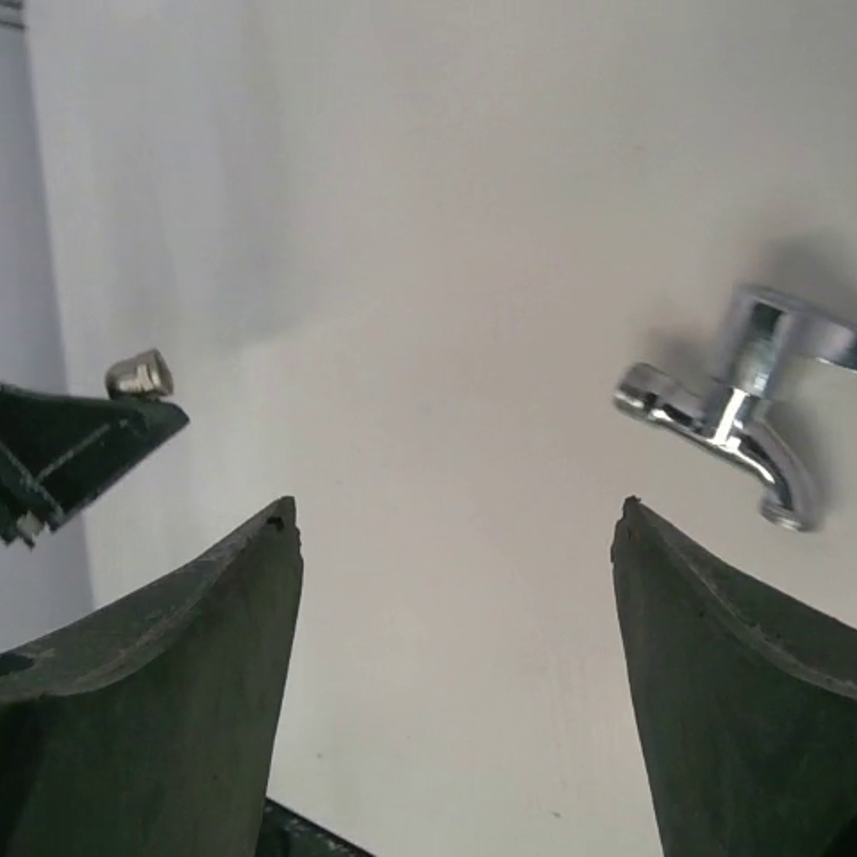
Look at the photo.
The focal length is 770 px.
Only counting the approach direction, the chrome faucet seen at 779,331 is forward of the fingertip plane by 8.5cm.
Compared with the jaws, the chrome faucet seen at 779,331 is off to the right.
